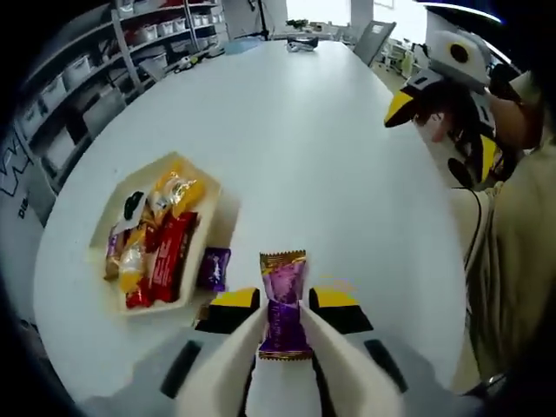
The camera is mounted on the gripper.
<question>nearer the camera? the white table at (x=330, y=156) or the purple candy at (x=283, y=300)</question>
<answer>purple candy</answer>
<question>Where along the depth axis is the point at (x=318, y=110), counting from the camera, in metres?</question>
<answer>0.283</answer>
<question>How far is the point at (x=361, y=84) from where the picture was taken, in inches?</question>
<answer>14.3</answer>
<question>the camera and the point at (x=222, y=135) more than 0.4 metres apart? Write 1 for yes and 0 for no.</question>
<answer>0</answer>
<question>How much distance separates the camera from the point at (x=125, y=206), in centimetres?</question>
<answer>16.9</answer>
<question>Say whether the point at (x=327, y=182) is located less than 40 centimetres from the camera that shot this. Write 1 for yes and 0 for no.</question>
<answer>1</answer>
